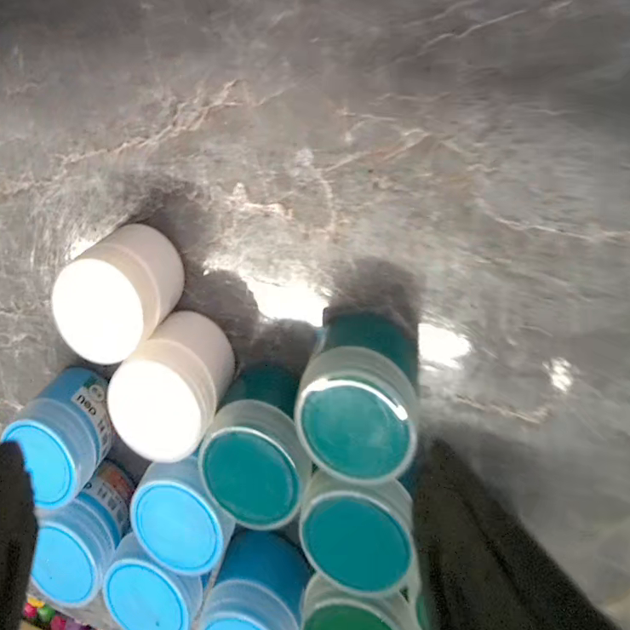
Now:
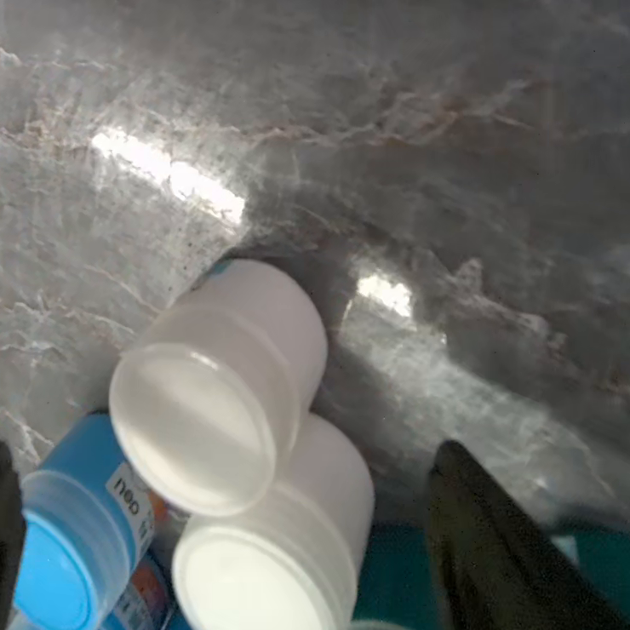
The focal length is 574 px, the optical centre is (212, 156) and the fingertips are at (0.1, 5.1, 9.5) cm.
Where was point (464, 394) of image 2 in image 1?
[258, 265]
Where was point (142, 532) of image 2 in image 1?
[100, 427]
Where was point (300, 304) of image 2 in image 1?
[160, 240]
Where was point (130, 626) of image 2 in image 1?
[108, 506]
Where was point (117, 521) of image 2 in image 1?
[82, 419]
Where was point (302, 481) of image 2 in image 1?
[175, 338]
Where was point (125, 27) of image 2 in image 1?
[32, 109]
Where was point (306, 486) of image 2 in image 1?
[177, 340]
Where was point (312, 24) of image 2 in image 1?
[128, 80]
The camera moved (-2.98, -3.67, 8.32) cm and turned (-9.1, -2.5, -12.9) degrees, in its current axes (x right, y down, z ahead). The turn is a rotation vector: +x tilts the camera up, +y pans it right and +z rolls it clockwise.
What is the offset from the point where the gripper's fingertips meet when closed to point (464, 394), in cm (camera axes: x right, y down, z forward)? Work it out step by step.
Same point in image 1: (258, 265)
Lens distortion: small
With the camera's turn undone = (258, 265) rotated by (9.1, 2.5, 12.9) degrees = (267, 184)
Disparity in y = 184 - 394 = -210 px
Pixels from centre = 184 - 156 = 28 px
Depth = (focal length * move down - pixels from centre * move ahead) / disparity = (574 * (-3.67) - 28 * 8.32) / (-210) = (-2106.58 - 232.96) / (-210) = -2339.54 / (-210) = 11.1 cm
Right of the camera ≈ 4.9 cm
Down from the camera ≈ 4.3 cm
From the fingertips = (right, down, depth) - fingertips = (4.9, 4.3, 11.1) - (0.1, 5.1, 9.5) = (4.8, -0.8, 1.6) cm
Is that point where the fingertips would close? no
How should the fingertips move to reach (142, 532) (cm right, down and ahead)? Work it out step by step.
Same point in image 1: (100, 427)
Lens distortion: small
With the camera's turn undone = (100, 427) rotated by (9.1, 2.5, 12.9) degrees = (87, 295)
Disparity in y = 295 - 532 = -237 px
Pixels from centre = 295 - 156 = 139 px
Depth = (focal length * move down - pixels from centre * move ahead) / disparity = (574 * (-3.67) - 139 * 8.32) / (-237) = (-2106.58 - 1156.48) / (-237) = -3263.06 / (-237) = 13.8 cm
Right of the camera ≈ -1.7 cm
Down from the camera ≈ 8.5 cm
From the fingertips = (right, down, depth) - fingertips = (-1.7, 8.5, 13.8) - (0.1, 5.1, 9.5) = (-1.8, 3.4, 4.3) cm
Is that point where the fingertips would close? no
